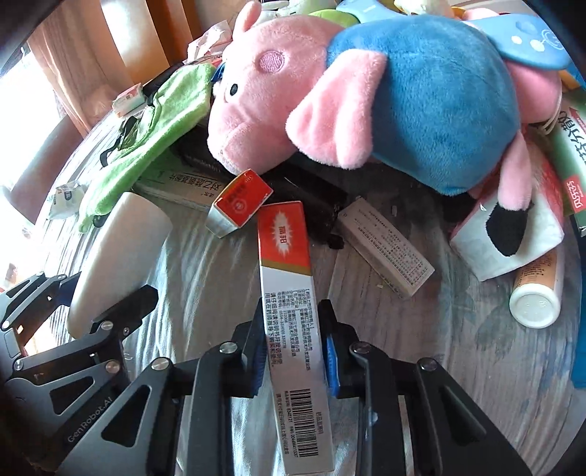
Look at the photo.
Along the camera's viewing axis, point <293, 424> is 0.075 metres out.
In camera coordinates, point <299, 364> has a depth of 0.086 metres.
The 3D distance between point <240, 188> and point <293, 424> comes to 0.109 metres.
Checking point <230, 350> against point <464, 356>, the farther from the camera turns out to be point <464, 356>.
